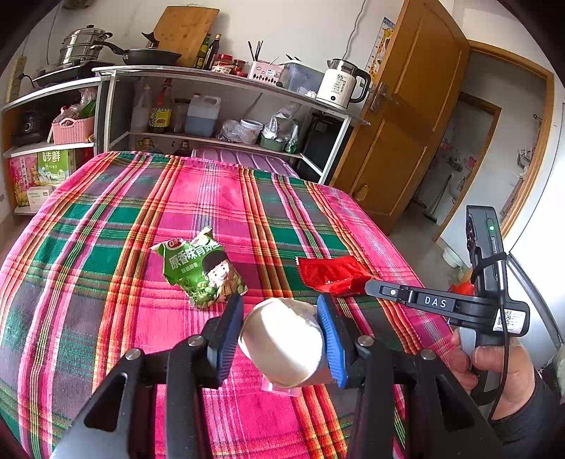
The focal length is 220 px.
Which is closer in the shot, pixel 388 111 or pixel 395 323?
pixel 395 323

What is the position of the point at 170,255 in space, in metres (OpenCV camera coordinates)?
(-0.090, 0.010, 0.164)

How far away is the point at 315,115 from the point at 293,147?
0.28 meters

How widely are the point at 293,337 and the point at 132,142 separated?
4.029 feet

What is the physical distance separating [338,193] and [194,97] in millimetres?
877

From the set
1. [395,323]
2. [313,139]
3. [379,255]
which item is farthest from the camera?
[313,139]

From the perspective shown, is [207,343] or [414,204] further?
[414,204]

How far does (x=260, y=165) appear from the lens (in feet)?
3.40

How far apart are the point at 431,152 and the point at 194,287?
1.71 meters

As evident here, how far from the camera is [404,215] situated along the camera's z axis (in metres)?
2.41

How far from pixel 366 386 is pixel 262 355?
5.8cm

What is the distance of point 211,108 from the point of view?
867 mm

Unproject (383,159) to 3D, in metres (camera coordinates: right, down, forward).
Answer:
(0.617, -0.498, 1.117)

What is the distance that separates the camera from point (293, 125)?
106.0 cm

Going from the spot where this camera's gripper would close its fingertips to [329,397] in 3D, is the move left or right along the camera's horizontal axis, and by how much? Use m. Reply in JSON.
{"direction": "right", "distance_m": 0.039}

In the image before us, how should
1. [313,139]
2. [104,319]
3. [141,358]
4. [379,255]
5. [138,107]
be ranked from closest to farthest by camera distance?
1. [141,358]
2. [104,319]
3. [379,255]
4. [138,107]
5. [313,139]

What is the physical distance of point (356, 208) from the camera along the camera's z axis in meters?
0.45

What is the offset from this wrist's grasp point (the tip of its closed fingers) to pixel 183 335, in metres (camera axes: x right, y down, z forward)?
(-0.071, 0.033, 0.009)

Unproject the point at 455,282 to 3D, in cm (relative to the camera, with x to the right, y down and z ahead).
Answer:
(166.3, 37.8, 153.0)

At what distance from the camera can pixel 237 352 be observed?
0.14 meters

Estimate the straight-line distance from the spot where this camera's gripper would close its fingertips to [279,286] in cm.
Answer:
8.2

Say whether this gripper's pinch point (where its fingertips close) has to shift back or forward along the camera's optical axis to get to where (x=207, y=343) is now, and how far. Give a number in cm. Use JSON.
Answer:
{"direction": "back", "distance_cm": 5.5}

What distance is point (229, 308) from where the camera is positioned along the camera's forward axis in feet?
0.34

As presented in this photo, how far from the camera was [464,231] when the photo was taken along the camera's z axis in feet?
5.87

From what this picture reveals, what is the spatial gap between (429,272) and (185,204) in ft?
6.14

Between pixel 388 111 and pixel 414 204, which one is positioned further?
pixel 414 204

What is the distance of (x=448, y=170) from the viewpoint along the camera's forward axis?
8.677 feet
